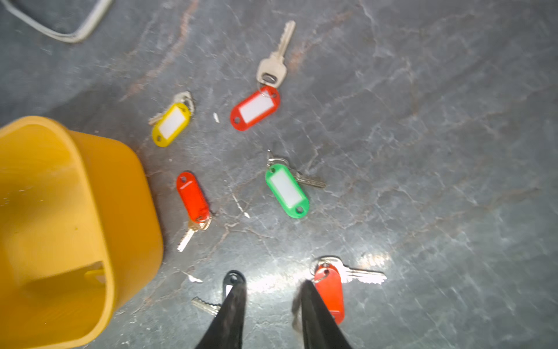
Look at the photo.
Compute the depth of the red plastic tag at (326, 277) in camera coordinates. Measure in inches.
6.5 inches from the camera.

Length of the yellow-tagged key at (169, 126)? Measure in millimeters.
My estimate is 48 millimeters.

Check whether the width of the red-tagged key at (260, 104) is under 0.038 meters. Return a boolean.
true

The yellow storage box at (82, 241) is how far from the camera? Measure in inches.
Around 8.7 inches.

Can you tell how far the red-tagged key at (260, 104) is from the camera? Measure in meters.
Depth: 0.172 meters.

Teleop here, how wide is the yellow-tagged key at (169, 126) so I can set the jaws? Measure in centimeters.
Around 2.4 centimeters, I'd say.

